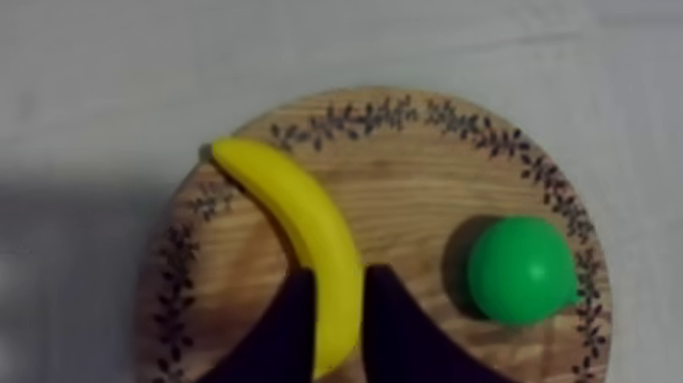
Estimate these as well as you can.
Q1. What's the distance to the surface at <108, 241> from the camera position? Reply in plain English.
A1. I'd say 32.0 centimetres.

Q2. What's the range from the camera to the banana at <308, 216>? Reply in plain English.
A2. Close to 30.6 centimetres.

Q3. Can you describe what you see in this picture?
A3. A yellow banana and a round green object rest on a round wooden board with a dark leafy border, with my dark gripper fingers on either side of the banana's lower part.

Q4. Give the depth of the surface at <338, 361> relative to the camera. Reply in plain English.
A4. Roughly 30.9 centimetres from the viewpoint.

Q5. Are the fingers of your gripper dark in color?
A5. Yes, my gripper fingers are dark.

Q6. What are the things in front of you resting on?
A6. They are on a round wooden board decorated with a dark leaf pattern around its edge.

